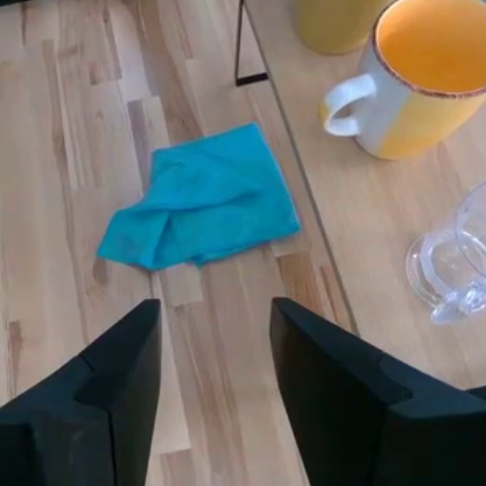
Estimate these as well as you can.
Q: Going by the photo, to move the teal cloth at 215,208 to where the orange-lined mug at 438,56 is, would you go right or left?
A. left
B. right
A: B
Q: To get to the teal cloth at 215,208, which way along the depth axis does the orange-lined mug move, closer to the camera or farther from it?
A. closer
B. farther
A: B
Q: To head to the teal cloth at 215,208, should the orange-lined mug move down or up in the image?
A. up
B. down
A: B
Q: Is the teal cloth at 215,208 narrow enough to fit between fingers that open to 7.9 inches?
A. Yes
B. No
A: A
